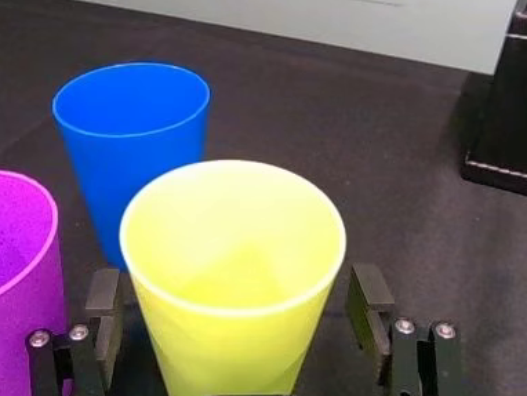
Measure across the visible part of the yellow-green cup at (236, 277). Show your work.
Physical span: about 5.2 cm
Endpoints: (134, 287), (339, 269)
Apparent span = sqrt((339 - 134)^2 + (287 - 269)^2) = 206 px
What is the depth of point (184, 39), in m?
0.47
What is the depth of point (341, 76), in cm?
40.9
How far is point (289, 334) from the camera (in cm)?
13.7
